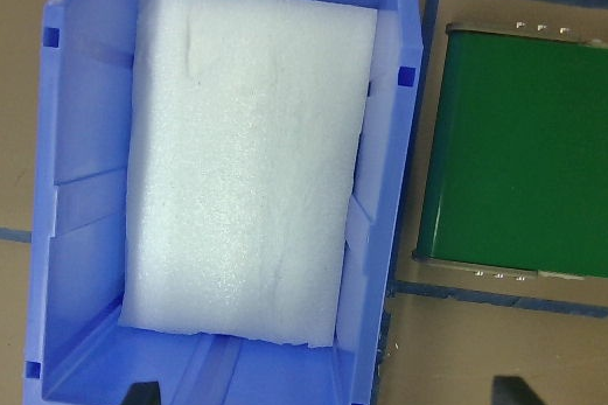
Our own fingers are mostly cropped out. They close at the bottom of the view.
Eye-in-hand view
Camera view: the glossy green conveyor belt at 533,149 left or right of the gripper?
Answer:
I'd say right.
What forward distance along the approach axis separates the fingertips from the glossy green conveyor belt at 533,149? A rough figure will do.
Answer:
Roughly 8 inches ahead of the tips.
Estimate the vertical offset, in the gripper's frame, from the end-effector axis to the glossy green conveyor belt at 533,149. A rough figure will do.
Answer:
Move the gripper 3 inches up.
